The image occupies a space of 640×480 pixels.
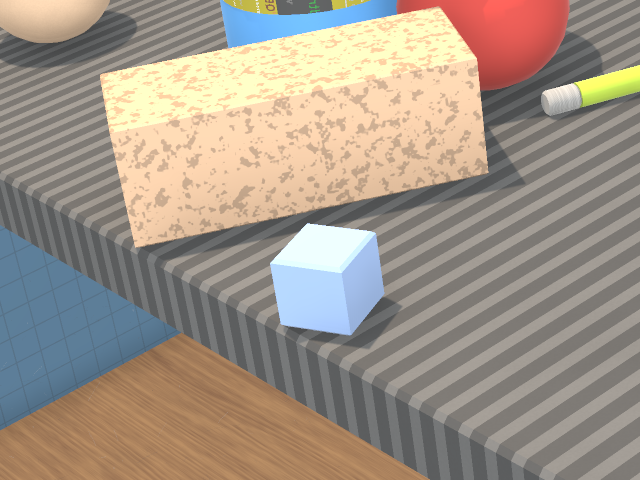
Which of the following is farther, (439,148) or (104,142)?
(104,142)

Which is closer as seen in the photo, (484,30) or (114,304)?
(484,30)

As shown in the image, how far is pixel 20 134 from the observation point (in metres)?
0.72

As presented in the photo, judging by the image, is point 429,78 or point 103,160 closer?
point 429,78

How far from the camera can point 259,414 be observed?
5.651 feet

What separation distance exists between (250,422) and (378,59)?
113.4cm

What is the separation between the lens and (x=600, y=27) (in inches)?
28.75

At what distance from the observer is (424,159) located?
617mm

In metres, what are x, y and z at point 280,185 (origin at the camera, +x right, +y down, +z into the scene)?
(-0.014, -0.020, 0.611)

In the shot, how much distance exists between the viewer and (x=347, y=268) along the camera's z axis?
0.53m

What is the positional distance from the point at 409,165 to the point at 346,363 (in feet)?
0.37

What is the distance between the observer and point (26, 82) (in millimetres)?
767

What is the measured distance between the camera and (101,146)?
69.5 centimetres

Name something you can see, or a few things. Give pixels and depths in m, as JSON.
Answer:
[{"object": "block", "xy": [327, 279], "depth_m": 0.532}]

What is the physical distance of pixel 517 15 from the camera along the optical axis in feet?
2.13

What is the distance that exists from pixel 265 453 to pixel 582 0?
0.97 meters

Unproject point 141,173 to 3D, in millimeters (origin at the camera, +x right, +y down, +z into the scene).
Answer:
(-64, -24, 599)

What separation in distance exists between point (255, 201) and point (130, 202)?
0.150ft
